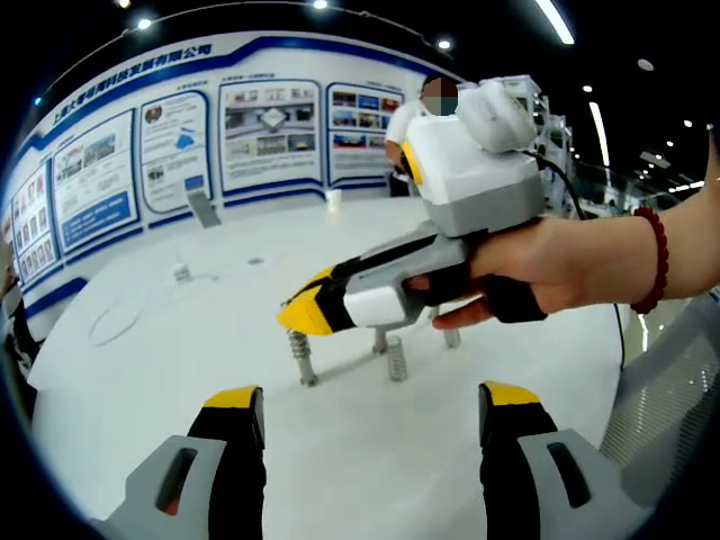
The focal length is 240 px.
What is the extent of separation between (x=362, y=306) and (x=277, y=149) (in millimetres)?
2211

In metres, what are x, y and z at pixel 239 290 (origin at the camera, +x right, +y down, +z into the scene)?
(-0.215, 0.025, 0.362)

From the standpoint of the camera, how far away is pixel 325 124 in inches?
76.84

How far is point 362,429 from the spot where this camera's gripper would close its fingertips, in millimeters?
75

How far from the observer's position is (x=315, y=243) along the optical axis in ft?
1.879

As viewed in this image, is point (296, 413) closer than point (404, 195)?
Yes

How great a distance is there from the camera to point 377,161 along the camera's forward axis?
7.915 ft

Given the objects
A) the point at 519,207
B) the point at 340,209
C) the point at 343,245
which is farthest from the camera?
the point at 340,209

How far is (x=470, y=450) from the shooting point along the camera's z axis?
0.429ft

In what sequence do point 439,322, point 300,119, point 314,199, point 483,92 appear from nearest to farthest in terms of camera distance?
point 483,92, point 439,322, point 300,119, point 314,199

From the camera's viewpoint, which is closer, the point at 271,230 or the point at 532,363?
the point at 532,363

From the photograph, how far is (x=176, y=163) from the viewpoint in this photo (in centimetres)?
136.4

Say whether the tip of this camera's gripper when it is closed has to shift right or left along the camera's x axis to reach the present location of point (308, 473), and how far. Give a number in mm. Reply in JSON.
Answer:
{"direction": "left", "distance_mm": 44}

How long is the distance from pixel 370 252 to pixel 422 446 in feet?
0.505

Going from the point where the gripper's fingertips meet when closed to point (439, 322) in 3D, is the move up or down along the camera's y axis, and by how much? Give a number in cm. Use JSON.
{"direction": "up", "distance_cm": 2.6}

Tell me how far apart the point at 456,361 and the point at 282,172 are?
2.189 metres

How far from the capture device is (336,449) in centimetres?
14.2

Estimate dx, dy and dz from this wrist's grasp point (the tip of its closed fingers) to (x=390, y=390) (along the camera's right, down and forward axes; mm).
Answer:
(18, 44, 78)

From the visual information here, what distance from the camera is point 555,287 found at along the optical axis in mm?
103

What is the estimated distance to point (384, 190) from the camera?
2624 mm

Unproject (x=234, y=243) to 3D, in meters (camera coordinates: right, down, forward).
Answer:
(-0.379, -0.093, 0.608)

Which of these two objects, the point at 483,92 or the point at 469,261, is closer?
the point at 483,92

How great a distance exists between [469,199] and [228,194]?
7.181ft

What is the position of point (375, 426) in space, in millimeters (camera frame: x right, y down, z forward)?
(7, 118, 160)

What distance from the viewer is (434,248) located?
4.54 inches

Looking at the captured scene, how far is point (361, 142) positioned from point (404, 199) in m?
1.406

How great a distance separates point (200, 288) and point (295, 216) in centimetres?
58.4
